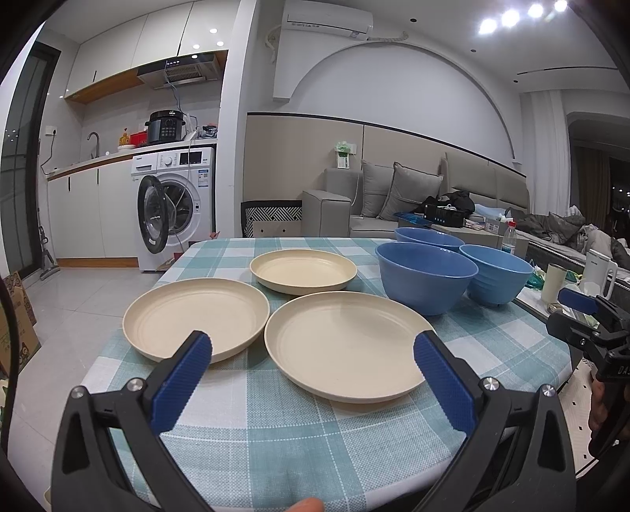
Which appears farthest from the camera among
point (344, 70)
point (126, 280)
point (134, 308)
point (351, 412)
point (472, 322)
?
point (344, 70)

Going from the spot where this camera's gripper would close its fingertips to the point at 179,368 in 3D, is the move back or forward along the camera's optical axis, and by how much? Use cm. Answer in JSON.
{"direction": "back", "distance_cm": 5.8}

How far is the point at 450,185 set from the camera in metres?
2.087

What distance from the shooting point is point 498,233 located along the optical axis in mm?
917

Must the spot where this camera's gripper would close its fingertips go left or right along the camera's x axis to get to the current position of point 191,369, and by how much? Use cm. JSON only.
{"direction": "left", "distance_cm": 4.9}

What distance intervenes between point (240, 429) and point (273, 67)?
7.907 ft

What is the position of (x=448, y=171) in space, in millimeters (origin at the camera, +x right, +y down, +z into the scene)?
(1378, -925, 2057)

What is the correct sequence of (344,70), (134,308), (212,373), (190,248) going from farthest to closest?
(344,70) > (190,248) > (134,308) > (212,373)

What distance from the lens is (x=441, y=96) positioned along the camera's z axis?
1911 millimetres

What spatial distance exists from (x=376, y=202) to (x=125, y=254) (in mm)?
2070

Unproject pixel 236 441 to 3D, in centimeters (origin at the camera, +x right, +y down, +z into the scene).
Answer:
(-6.0, 14.1, 14.4)

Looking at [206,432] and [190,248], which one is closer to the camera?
[206,432]

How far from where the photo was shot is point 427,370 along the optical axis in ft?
0.301

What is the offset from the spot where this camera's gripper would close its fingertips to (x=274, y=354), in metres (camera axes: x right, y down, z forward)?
(-0.039, 0.058, 0.099)

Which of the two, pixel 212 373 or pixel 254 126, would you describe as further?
pixel 254 126

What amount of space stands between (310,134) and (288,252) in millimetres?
1746

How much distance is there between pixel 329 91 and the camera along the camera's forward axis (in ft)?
5.915

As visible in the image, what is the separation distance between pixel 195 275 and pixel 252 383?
30.4cm

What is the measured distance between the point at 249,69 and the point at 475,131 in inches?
99.68

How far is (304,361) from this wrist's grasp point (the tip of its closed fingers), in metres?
0.129

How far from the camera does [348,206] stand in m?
1.369

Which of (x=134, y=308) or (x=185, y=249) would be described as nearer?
(x=134, y=308)

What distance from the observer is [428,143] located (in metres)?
2.063

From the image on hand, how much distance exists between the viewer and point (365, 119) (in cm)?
193.5

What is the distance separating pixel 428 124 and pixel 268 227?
195.1cm

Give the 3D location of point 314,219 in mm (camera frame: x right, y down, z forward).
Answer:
(5, -278, 1566)

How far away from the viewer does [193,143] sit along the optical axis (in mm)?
1304
